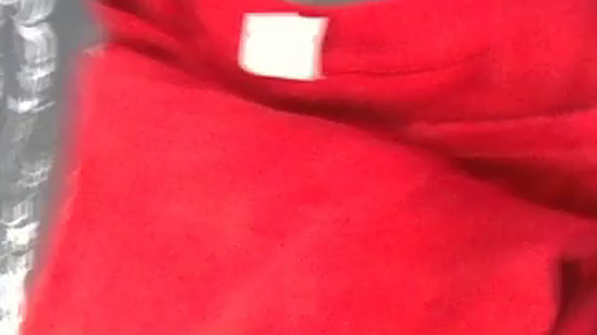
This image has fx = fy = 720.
- 1 cm wide hole, the plain white label near x=279, y=43 pass or not
[a] Yes
[b] No
- [b]
- The plain white label near x=279, y=43 or the red cloth near x=316, y=258, which one's closer?
[a] the red cloth
[b] the plain white label
- [a]
